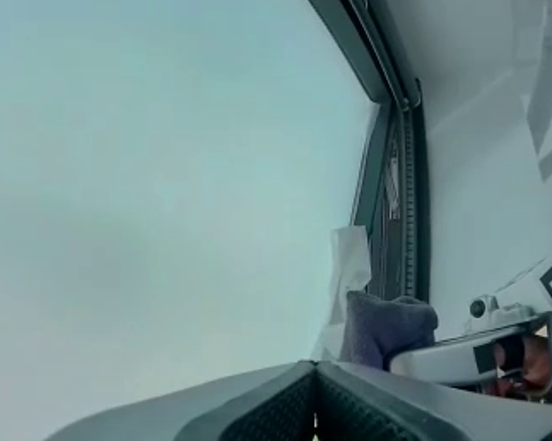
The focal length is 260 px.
does point column 397, row 207 exceed 100 centimetres in distance from the camera
(yes/no)
No

Out of point column 265, row 11 and point column 380, row 335, which one is the farther away?
Point column 265, row 11

Give me the depth of point column 260, row 94. [centimeters] No need to be exact. Don't use digits.
Thirty-five centimetres

point column 103, row 303 or point column 516, row 57 nearer to camera
Point column 103, row 303

Give me the direct distance from point column 380, row 335 to point column 397, row 207. [centimeters] No need to be exact. Don't use digits.
Forty-six centimetres

